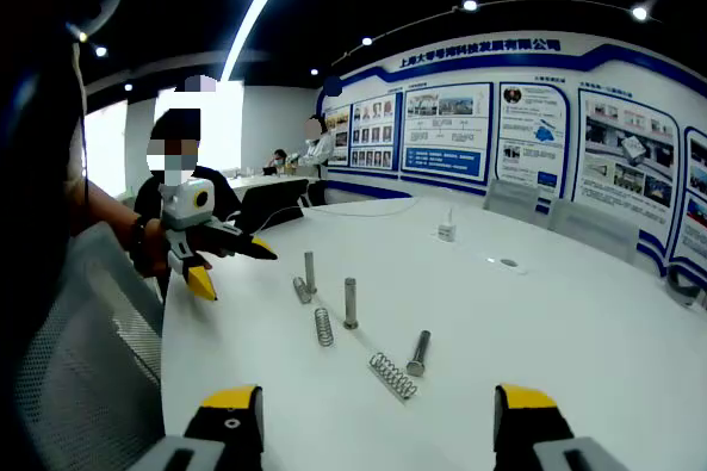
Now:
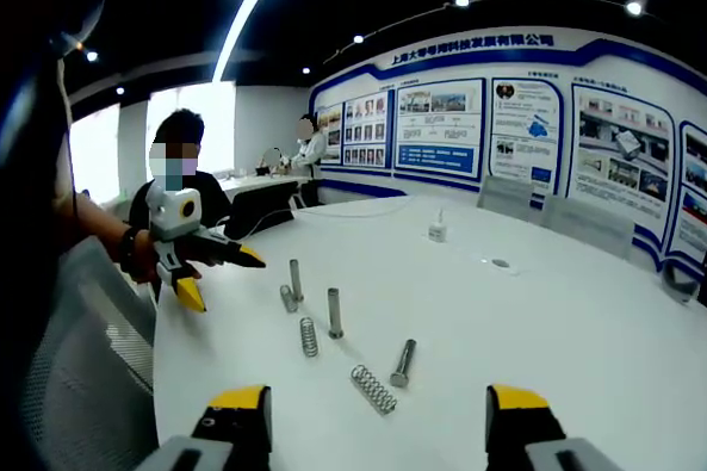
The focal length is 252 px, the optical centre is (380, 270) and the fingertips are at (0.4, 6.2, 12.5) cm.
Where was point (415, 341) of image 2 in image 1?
[430, 333]
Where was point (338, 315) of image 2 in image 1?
[353, 306]
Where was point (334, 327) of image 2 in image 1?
[349, 318]
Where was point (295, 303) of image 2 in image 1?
[308, 295]
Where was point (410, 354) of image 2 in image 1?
[425, 345]
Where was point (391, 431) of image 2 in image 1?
[407, 419]
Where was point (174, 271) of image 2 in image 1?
[186, 259]
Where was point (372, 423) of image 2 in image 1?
[389, 411]
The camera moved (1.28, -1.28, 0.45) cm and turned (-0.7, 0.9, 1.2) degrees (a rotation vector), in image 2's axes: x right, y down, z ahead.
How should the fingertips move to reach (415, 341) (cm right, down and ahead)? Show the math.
In image 1: (430, 333)
Lens distortion: small
With the camera's turn undone = (430, 333) rotated by (0.7, -0.9, -1.2) degrees = (427, 329)
Shift in x = 427 − 415 = 12 px
Pixels from centre = 427 − 380 = 47 px
Depth = (focal length × move right − pixels from centre × move ahead) / shift = (252 × 1.28 − 47 × 0.45) / 12 = (322.56 − 21.15) / 12 = 301.41 / 12 = 25.1 cm
Right of the camera ≈ 3.7 cm
Down from the camera ≈ 7.3 cm
Offset = (right, down, depth) − fingertips = (3.7, 7.3, 25.1) − (0.4, 6.2, 12.5) = (3.3, 1.1, 12.6) cm
Between the fingers? no
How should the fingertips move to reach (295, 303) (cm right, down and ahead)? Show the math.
In image 1: (308, 295)
Lens distortion: small
With the camera's turn undone = (308, 295) rotated by (0.7, -0.9, -1.2) degrees = (304, 294)
Shift in x = 304 − 295 = 9 px, too small to triangulate
Estimated depth ≈ 32.0 cm
Right of the camera ≈ -11.3 cm
Down from the camera ≈ 4.3 cm
Offset = (right, down, depth) − fingertips = (-11.3, 4.3, 32.0) − (0.4, 6.2, 12.5) = (-11.7, -1.9, 19.5) cm
Between the fingers? no
